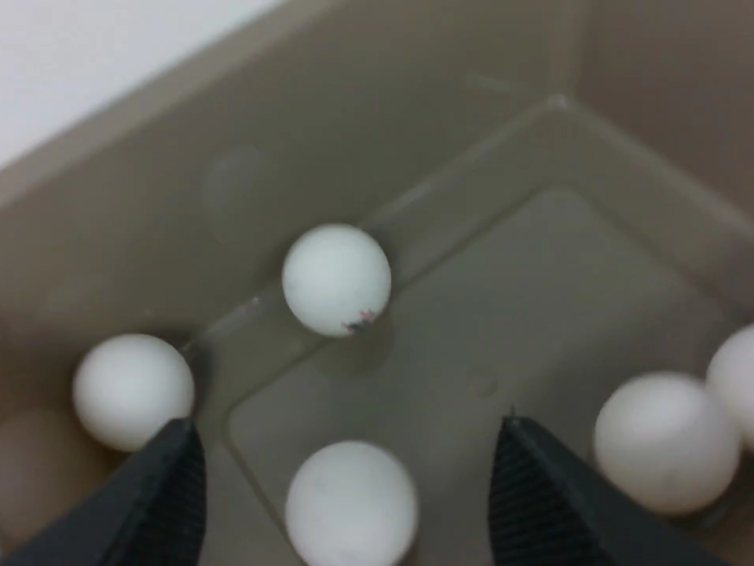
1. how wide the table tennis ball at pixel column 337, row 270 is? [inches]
My estimate is 1.6 inches.
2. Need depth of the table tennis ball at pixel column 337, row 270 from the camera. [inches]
I'd estimate 10.2 inches.
